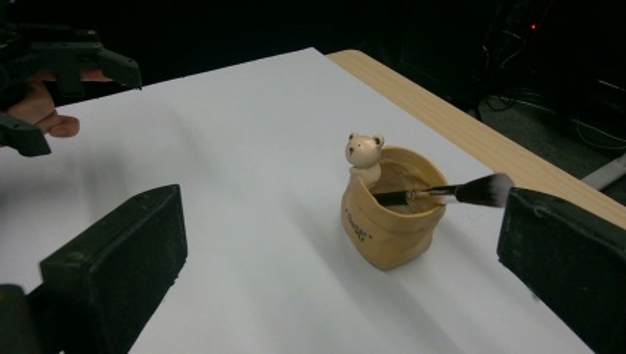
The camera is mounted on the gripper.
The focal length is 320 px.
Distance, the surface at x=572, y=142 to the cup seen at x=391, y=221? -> 168.8 cm
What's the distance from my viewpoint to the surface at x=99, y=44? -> 28.2 cm
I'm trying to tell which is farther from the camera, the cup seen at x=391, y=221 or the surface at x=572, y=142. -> The surface at x=572, y=142
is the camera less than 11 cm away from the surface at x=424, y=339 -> Nope
